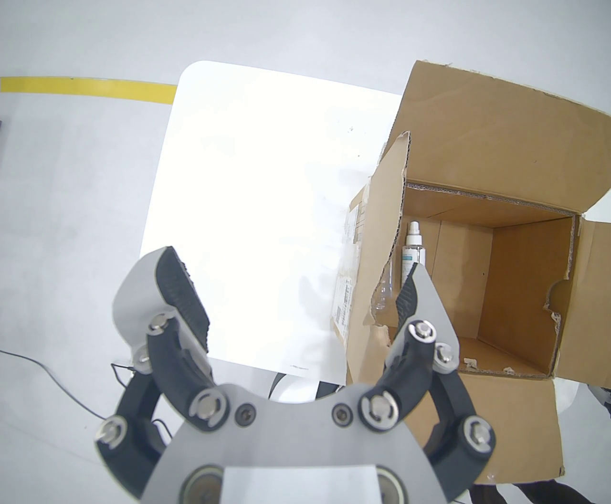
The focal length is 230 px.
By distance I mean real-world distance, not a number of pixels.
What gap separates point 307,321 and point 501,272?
1.232 feet

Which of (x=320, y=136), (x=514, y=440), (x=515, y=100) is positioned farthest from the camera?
(x=320, y=136)

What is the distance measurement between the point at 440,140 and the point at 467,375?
0.290 m

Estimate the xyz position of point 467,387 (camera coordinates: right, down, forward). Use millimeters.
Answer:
(213, 167, 273)

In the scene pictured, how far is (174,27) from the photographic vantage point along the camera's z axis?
1.070 m

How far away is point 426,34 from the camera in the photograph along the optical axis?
1.065 metres

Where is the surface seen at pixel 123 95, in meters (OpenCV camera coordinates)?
(-0.879, -0.797, 1.075)

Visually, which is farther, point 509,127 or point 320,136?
point 320,136

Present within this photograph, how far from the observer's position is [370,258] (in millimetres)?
213

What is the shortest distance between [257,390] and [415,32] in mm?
1908

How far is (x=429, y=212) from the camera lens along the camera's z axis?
1.303 ft

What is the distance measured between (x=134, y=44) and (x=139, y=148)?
569 mm

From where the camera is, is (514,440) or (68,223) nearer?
(514,440)

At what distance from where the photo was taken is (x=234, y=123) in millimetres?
449

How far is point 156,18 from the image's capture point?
3.509ft

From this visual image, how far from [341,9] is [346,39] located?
0.581ft

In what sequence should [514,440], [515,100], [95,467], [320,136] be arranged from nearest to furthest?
[515,100] < [514,440] < [320,136] < [95,467]

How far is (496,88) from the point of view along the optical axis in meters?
0.199

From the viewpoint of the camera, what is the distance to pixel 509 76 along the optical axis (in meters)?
1.057

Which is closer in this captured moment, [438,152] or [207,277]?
[438,152]

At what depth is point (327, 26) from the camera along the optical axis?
1.068 m

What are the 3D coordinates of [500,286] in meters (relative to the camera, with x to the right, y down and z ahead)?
(0.375, 0.059, 0.406)

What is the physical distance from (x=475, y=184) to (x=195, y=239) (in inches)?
18.30
